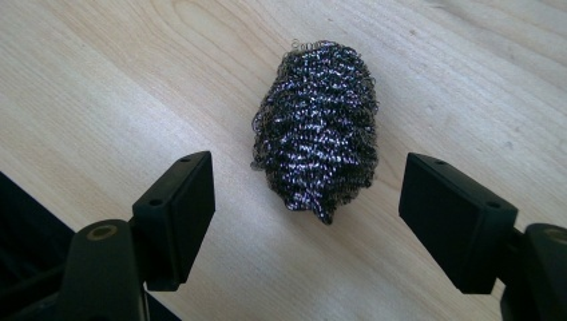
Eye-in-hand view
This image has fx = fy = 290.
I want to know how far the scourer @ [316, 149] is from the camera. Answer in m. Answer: 0.102m
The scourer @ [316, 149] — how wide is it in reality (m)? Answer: 0.048m
